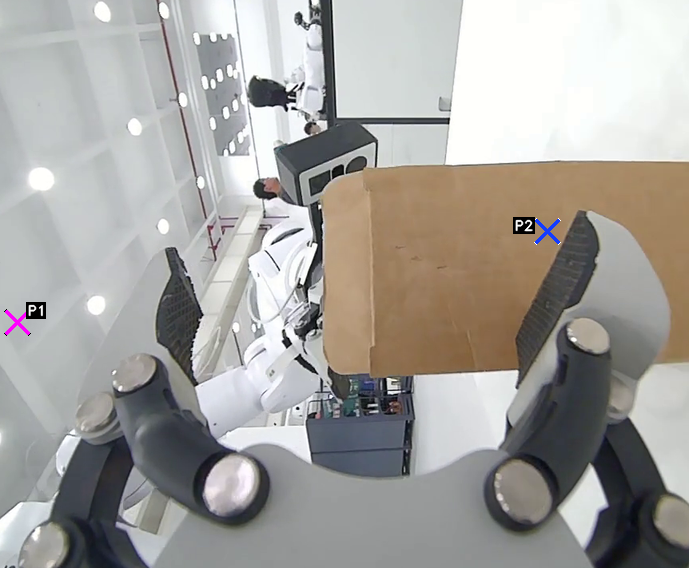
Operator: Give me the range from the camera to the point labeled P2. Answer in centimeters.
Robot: 12.8
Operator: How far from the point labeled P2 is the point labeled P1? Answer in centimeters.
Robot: 457.3
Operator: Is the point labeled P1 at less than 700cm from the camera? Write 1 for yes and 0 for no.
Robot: 1
